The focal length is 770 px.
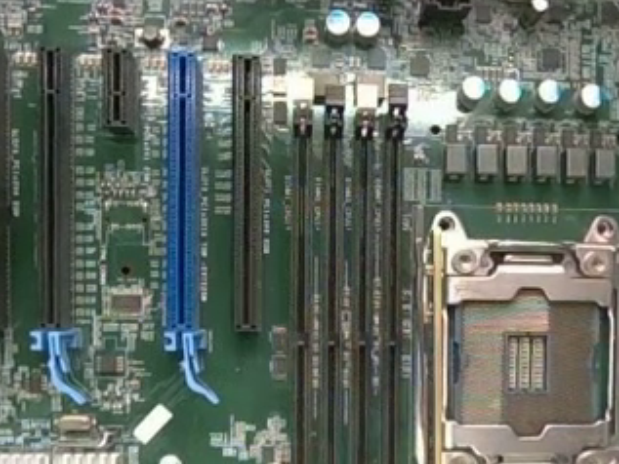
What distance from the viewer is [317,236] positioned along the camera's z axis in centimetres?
26.2

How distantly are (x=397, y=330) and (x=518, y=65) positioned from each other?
0.333 ft

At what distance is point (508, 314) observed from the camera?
0.847ft

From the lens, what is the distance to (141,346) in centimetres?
26.0

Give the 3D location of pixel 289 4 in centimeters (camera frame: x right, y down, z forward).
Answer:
(-0.6, -7.6, 27.2)

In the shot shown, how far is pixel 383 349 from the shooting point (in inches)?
10.11

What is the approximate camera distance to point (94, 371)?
0.852 feet

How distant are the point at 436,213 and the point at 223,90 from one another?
3.24 inches

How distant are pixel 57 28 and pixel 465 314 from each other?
6.48 inches

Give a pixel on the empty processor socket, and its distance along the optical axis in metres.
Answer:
[530, 367], 0.258 metres

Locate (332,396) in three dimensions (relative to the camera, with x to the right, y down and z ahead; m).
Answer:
(0.008, 0.056, 0.256)

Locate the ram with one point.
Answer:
[438,404]

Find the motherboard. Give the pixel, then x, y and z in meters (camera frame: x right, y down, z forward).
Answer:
[229, 422], at (-0.027, 0.064, 0.258)

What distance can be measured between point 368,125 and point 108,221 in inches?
3.59

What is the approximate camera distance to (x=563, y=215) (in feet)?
0.87

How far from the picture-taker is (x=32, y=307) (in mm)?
262

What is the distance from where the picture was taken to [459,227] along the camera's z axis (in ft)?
0.86
